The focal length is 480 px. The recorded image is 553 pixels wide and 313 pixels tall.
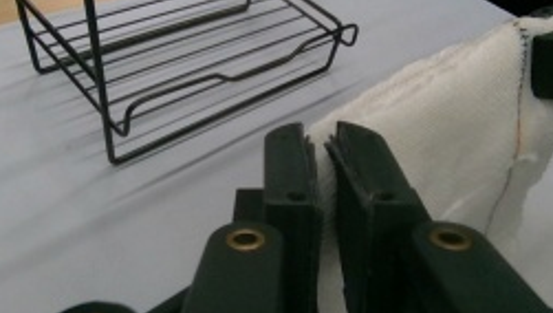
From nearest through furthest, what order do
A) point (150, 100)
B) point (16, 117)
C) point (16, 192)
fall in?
1. point (16, 192)
2. point (16, 117)
3. point (150, 100)

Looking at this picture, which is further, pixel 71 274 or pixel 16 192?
pixel 16 192

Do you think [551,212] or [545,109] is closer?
[545,109]

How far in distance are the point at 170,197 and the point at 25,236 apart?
0.259ft

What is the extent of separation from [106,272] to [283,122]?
0.160 metres

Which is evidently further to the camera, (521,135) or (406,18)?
(406,18)

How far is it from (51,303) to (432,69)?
201 millimetres

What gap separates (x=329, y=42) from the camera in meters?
0.433

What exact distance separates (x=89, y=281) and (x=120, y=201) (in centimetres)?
5.1

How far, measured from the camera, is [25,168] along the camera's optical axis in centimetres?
28.0

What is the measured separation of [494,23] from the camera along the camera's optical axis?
0.514 m

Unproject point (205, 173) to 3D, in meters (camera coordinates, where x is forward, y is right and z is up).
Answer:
(0.301, -0.044, -0.010)

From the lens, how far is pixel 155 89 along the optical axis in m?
0.348

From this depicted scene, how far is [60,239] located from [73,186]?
1.42 inches

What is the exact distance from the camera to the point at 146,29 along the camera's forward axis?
0.398 meters

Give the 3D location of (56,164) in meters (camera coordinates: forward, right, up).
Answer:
(0.285, -0.132, -0.004)

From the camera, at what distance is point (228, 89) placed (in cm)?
36.2

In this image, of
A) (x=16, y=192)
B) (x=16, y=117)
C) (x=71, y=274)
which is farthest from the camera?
(x=16, y=117)

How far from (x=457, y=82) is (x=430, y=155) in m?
0.024

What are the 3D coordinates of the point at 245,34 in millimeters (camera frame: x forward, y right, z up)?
(418, -27, 108)

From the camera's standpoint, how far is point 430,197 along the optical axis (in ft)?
0.460

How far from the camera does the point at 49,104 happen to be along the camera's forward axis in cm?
31.8

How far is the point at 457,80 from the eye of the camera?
141 millimetres
